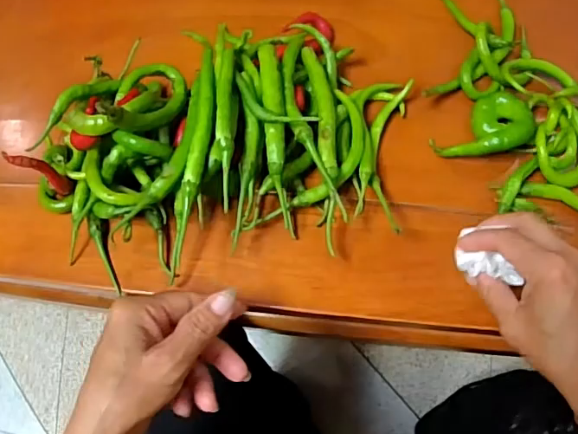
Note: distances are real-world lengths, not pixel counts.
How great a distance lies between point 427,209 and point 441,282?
0.184 feet

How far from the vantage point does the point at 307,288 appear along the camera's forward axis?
0.378 metres

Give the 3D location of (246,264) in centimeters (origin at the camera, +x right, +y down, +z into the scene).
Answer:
(-3.1, 3.5, 38.9)

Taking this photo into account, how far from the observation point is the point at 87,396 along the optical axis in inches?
10.69

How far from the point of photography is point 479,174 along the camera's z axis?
39.3 centimetres

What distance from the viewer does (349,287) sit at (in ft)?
1.227

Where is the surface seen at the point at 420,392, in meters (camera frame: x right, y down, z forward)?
(0.223, 0.298, 0.855)

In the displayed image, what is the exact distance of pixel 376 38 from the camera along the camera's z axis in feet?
1.442

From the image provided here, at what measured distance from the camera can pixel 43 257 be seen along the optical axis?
41.3 centimetres

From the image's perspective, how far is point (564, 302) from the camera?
0.896 ft

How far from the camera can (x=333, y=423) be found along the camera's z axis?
83.8 cm

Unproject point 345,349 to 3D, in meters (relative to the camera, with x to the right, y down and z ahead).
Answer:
(0.095, 0.225, 0.886)

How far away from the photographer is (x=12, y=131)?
463mm
